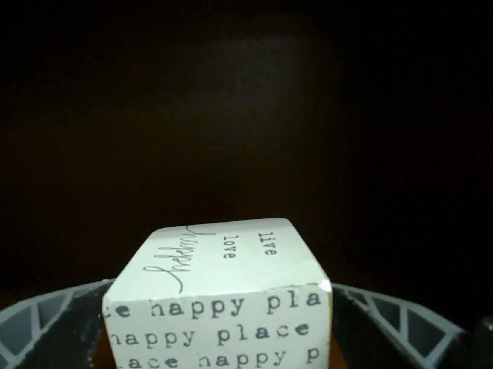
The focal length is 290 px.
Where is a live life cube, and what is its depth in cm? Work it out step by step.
Position in the image: (218, 310)
Opposite edges: (110, 345), (330, 327)
Apparent size = √((330 − 110)² + (345 − 327)²) = 221 px
Physical size ≈ 7.3 cm
Distance from the camera = focal length × physical size / apparent size = 290 × 7.3 / 221 = 9.6 cm
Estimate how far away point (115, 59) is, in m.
0.265
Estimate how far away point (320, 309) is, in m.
0.088
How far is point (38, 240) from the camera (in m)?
0.305
